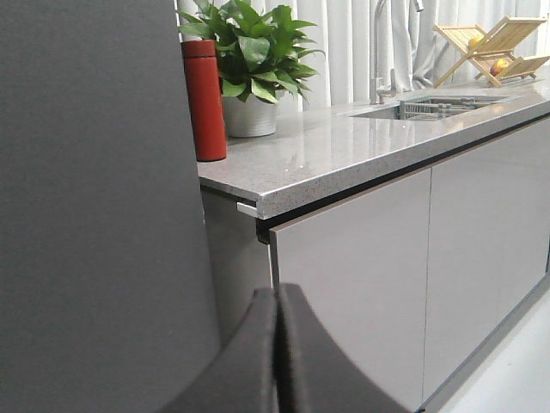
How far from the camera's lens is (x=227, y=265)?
801 mm

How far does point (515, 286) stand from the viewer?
1.540 meters

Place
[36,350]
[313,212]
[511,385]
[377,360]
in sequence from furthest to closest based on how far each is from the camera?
1. [511,385]
2. [377,360]
3. [313,212]
4. [36,350]

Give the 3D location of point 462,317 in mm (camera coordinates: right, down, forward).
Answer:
(554, 358, 1274)

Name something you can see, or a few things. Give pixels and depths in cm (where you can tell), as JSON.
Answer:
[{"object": "countertop", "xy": [361, 146]}, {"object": "dark grey panel", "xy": [95, 216], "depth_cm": 49.7}, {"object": "pale cabinet doors", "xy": [361, 268], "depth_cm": 86.5}, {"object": "red bottle", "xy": [204, 98], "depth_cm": 82.4}]

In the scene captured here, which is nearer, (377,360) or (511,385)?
(377,360)

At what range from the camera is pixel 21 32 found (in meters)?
0.404

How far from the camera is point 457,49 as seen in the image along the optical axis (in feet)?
6.148

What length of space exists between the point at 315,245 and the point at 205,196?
0.721ft

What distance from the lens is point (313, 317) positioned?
9.5 cm

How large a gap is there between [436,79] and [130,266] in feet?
6.154

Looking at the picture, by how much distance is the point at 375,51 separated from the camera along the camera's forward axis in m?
1.601

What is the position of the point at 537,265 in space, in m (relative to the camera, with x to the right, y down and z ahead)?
(1.020, 0.267, 1.672)

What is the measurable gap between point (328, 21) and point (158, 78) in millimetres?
1174

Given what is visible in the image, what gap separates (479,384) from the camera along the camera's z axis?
1369 millimetres

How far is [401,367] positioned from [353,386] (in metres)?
1.129

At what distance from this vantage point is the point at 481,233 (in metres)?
1.241

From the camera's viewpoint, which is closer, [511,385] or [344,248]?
[344,248]
